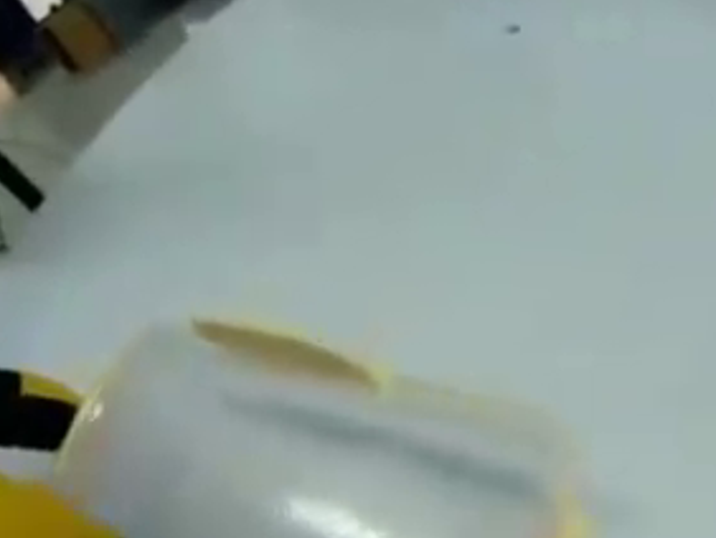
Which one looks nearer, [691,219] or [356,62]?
[691,219]

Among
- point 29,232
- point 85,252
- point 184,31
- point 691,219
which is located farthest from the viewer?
point 184,31

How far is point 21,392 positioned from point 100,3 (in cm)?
505.8

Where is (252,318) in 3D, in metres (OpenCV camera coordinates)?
(-0.055, 0.025, 0.280)

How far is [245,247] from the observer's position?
1.056 feet

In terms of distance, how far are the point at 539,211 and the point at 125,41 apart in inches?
199.72

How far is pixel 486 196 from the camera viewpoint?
0.890ft

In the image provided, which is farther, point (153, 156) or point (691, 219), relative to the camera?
point (153, 156)

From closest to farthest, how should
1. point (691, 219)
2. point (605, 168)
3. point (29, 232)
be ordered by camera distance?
point (691, 219)
point (605, 168)
point (29, 232)

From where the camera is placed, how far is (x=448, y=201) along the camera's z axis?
0.914ft

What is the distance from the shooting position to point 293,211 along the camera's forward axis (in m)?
0.325

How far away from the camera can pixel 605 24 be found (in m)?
0.348

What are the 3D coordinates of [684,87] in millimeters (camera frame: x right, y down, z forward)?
(194, -123, 276)

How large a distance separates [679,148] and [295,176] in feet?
0.758

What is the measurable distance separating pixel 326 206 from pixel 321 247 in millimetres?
33

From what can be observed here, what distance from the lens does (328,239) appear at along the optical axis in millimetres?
295

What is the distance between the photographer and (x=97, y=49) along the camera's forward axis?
4.272 m

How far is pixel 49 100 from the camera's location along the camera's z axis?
4247mm

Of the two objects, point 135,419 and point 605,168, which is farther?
point 605,168

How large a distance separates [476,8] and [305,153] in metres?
0.212

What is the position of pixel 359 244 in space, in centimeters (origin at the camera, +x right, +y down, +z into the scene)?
(0.1, -1.3, 28.3)

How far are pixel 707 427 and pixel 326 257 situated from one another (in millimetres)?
200

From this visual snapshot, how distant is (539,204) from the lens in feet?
0.837
